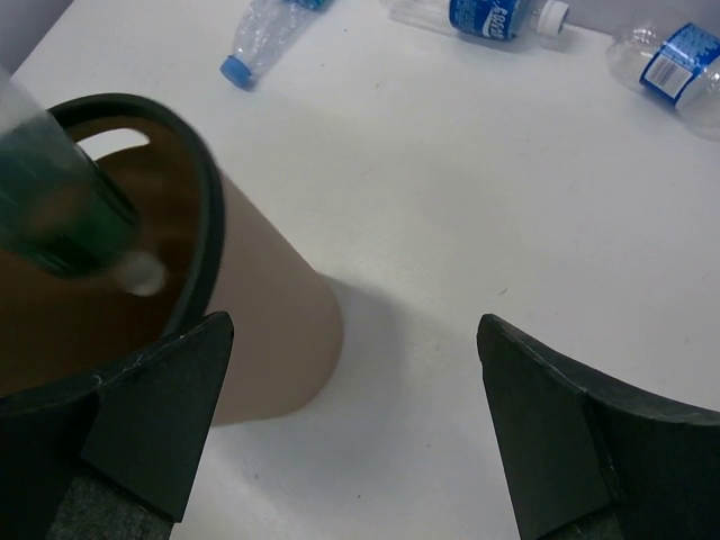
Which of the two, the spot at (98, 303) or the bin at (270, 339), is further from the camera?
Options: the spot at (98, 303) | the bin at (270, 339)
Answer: the spot at (98, 303)
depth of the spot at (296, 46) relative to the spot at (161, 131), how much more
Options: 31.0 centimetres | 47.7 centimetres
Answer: 31.0 centimetres
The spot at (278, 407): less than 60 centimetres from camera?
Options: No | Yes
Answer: Yes
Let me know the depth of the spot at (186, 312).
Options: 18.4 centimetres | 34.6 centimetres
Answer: 18.4 centimetres
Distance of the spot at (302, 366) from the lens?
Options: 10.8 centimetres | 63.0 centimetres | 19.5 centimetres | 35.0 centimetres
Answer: 35.0 centimetres
